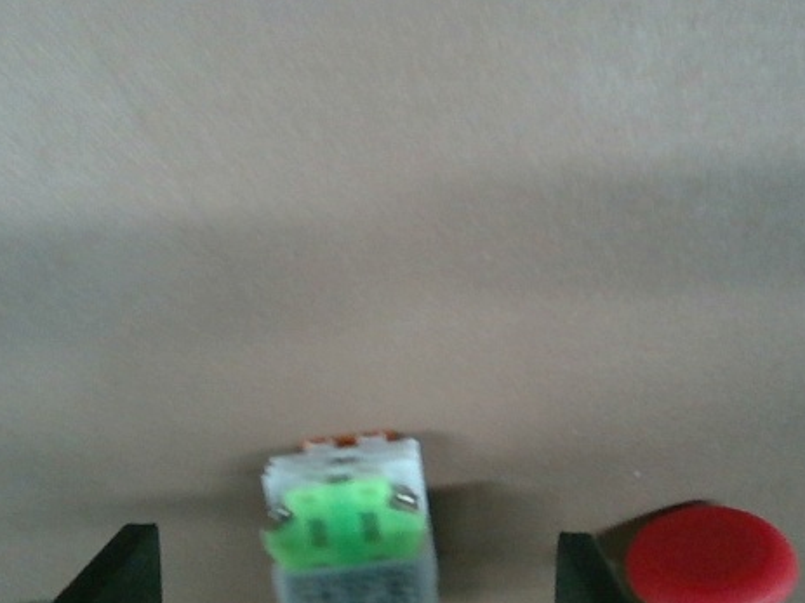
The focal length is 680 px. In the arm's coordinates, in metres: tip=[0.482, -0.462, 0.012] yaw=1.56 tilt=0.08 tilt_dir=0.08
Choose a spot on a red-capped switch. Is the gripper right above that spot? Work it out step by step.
Red-capped switch: pixel (710, 562)
Going straight down, the gripper lands at: (359, 571)
Error right in the picture ≈ 0.085 m
Error up in the picture ≈ 0.003 m
Picture right, in the arm's axes = (cos(yaw), sin(yaw)) = (cos(1.56), sin(1.56)) = (0.011, 1.000)
Picture up, in the arm's axes = (-sin(yaw), cos(yaw)) = (-1.000, 0.011)
Move = error right × picture right + error up × picture up = 0.085 × (0.011, 1.000) + 0.003 × (-1.000, 0.011) = (-0.002, 0.085) m
New position = tip + move = (0.482, -0.462) + (-0.002, 0.085) = (0.480, -0.377) m
Distance to move = √((-0.002)² + 0.085²) = 0.085 m
Lined up (within 0.02 m)? 0.085 ≥ 0.02, so no
